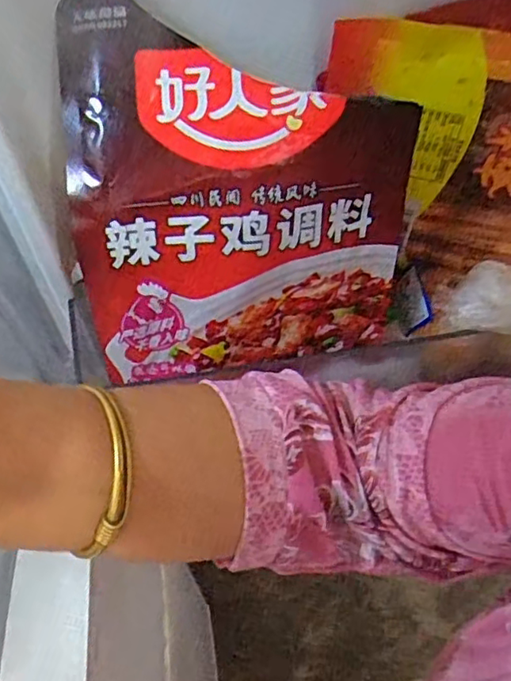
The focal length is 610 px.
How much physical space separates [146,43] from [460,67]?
14.9 cm

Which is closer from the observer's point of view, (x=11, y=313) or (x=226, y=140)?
(x=226, y=140)

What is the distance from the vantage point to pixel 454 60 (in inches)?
11.63

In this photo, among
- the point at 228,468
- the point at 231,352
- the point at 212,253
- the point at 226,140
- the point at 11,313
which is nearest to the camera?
the point at 228,468

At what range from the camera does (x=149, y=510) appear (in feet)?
0.721

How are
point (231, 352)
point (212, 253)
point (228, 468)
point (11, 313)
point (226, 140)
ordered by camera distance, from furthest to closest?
1. point (11, 313)
2. point (231, 352)
3. point (212, 253)
4. point (226, 140)
5. point (228, 468)

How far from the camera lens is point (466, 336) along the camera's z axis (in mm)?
323

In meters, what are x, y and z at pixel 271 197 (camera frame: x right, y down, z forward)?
(0.007, -0.065, 0.280)

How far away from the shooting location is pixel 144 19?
0.852 ft

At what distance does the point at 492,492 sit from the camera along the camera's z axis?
245mm

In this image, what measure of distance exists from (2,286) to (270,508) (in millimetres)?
214

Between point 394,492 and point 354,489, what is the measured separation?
0.67 inches

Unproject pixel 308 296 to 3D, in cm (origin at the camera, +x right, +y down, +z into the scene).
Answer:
(2.8, -2.3, 32.4)

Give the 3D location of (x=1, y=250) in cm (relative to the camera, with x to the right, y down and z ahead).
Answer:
(-14.4, -5.1, 34.6)

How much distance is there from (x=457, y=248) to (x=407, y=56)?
0.114 m

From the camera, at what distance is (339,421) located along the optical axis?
270 millimetres

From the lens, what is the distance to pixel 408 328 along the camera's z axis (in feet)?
1.224

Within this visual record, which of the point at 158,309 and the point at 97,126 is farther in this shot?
the point at 158,309

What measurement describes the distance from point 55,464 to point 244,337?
151mm

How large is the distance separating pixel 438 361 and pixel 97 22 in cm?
23.8

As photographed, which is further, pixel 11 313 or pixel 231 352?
pixel 11 313

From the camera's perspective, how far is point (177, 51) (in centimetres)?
26.5

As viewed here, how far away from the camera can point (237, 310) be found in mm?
315
